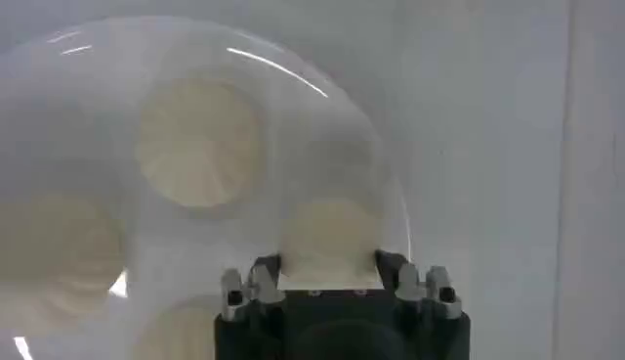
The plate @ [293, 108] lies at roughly 9 in from the camera.
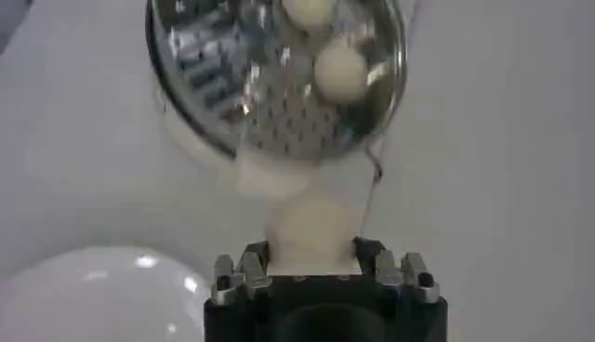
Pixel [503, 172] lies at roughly 31 in from the camera.
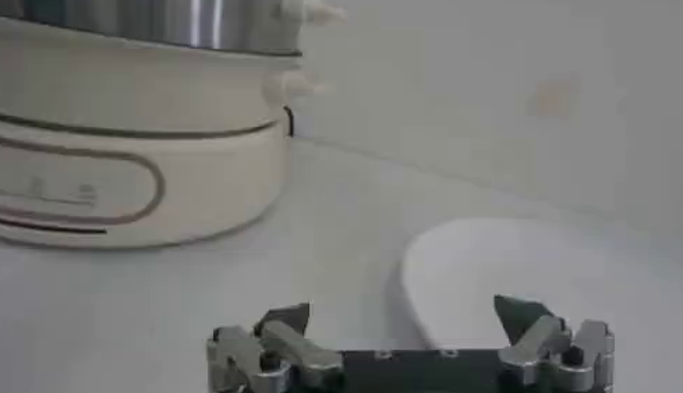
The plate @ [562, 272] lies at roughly 16 in from the camera.
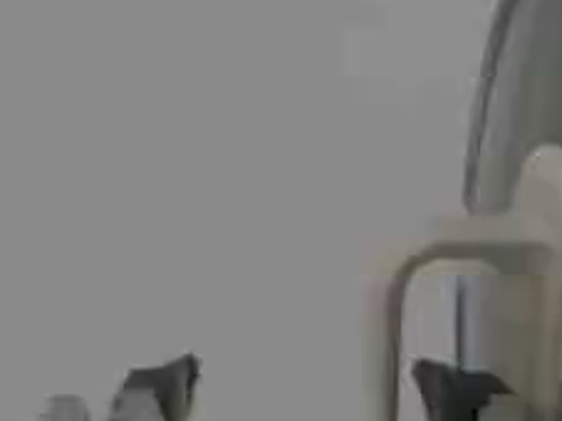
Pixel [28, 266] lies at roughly 20 in from the camera.
